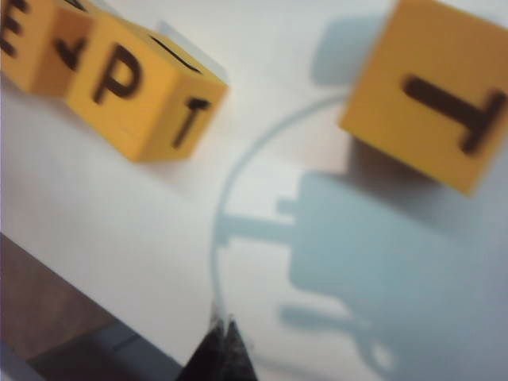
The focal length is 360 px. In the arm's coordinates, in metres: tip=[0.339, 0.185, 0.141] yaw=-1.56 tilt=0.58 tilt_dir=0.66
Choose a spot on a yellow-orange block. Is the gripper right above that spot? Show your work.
Yellow-orange block: at (139, 83)
Spot straight below the gripper: (317, 240)
Gap right in the image ≈ -0.072 m
Gap up in the image ≈ 0.077 m
Image right, in the arm's axes = (cos(yaw), sin(yaw)) = (cos(-1.56), sin(-1.56)) = (0.011, -1.000)
Image up, in the arm's axes = (-sin(yaw), cos(yaw)) = (1.000, 0.011)
Move = gap right × image right + gap up × image up = -0.072 × (0.011, -1.000) + 0.077 × (1.000, 0.011) = (0.076, 0.073) m
Target = tip + move = (0.339, 0.185) + (0.076, 0.073) = (0.415, 0.258) m
Length of the move = √(0.076² + 0.073²) = 0.105 m
Lined up (within 0.02 m)? 0.105 ≥ 0.02, so no
